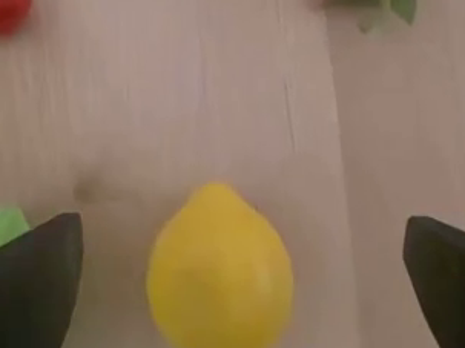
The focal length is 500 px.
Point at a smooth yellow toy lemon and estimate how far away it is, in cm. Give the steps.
Pixel: (221, 279)
Edges: (159, 233), (277, 338)
Size in the image = √((277 - 159)² + (338 - 233)²) = 158 px
Actual size ≈ 4.4 cm
Distance from the camera = focal length · actual size / size in the image = 500 · 4.4 / 158 = 13.9 cm
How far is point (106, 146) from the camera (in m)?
0.17
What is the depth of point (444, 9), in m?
0.19
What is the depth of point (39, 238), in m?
0.09
